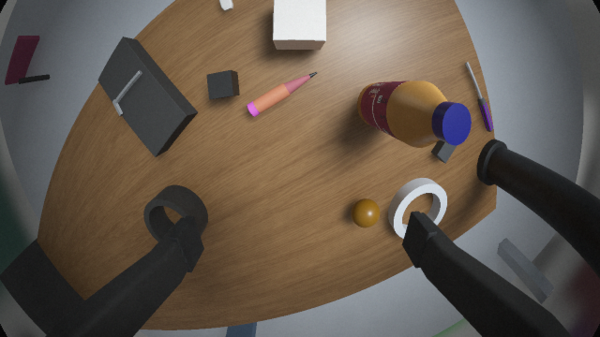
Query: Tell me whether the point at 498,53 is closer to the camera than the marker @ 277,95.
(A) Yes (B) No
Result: (B) No
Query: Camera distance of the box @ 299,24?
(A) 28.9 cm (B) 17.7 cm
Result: (B) 17.7 cm
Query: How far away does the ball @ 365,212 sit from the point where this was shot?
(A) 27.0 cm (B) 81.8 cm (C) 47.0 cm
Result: (A) 27.0 cm
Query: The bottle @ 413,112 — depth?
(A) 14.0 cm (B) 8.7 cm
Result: (A) 14.0 cm
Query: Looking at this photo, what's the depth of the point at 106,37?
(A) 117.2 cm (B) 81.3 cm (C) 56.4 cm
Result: (B) 81.3 cm
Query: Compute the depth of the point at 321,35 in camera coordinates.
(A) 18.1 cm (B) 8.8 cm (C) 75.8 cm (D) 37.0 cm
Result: (A) 18.1 cm
